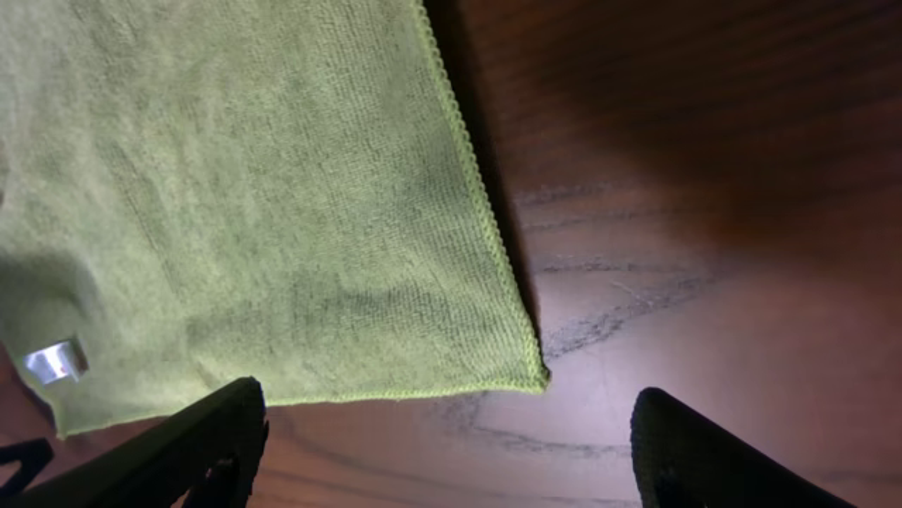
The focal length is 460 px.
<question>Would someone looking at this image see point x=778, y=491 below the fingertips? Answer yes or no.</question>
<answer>Yes</answer>
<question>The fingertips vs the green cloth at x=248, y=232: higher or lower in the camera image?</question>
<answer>Lower</answer>
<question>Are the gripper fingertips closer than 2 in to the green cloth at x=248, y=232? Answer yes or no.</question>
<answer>No</answer>
